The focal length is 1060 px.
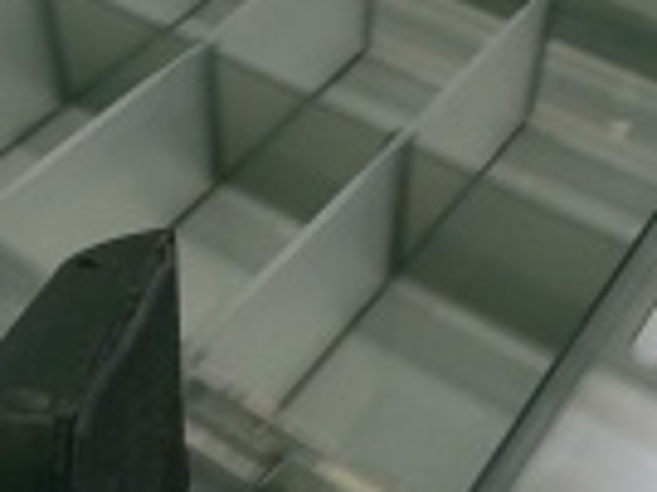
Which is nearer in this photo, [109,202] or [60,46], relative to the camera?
[109,202]

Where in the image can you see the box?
(313, 75)

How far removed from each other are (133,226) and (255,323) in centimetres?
5.5

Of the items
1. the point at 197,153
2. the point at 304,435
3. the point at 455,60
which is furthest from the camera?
the point at 455,60

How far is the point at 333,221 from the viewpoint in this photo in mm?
189

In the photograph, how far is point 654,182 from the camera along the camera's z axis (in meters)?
0.249

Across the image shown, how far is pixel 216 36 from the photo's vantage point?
0.222 meters

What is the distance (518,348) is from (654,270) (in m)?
0.039

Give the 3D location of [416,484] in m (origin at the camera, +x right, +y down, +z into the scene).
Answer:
(0.017, 0.044, 0.197)

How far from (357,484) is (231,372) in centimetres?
3.8

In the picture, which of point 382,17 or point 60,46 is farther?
point 382,17

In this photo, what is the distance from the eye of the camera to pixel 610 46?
0.777ft

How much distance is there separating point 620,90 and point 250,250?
0.095m

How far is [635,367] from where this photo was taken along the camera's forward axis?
6.76 inches

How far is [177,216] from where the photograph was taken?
0.238m

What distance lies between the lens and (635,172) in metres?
0.252

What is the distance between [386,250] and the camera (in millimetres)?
219

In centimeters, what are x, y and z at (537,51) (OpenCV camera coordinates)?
(4.9, -4.5, 24.5)
